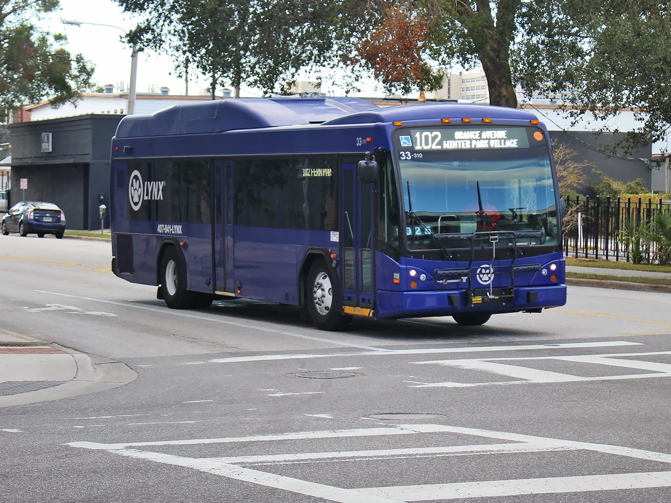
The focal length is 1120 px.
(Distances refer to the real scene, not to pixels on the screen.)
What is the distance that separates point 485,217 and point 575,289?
381 inches

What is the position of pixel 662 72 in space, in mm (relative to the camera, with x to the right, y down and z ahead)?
(6971, -3829, 23841)

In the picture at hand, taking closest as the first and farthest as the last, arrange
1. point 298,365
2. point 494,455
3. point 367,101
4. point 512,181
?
point 494,455
point 298,365
point 512,181
point 367,101

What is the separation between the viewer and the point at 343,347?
14050 millimetres

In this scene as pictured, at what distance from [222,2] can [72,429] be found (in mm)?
27409

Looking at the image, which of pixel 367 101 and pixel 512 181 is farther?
pixel 367 101

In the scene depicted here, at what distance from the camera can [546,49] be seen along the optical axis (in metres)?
30.0

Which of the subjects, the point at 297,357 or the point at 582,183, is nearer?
the point at 297,357

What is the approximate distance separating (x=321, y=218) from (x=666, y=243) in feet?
52.7

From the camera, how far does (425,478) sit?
6723 millimetres

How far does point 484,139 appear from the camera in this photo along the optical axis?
48.5 feet

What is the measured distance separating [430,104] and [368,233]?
1.99 metres

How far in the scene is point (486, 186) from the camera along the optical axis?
48.2ft

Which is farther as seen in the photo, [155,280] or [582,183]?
[582,183]

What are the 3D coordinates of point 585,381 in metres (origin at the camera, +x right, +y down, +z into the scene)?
(2.45, 1.27, 10.91)

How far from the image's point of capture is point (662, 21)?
2452cm

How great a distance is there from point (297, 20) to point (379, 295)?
20.4 m

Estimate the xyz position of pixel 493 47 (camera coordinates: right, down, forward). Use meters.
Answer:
(4.29, -5.54, 30.34)

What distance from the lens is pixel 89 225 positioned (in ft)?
195

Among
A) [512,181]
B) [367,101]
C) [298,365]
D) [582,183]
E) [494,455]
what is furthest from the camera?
[582,183]

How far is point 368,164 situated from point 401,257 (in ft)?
4.10

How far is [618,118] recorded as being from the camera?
76445 millimetres

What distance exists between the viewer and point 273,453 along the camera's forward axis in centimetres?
756
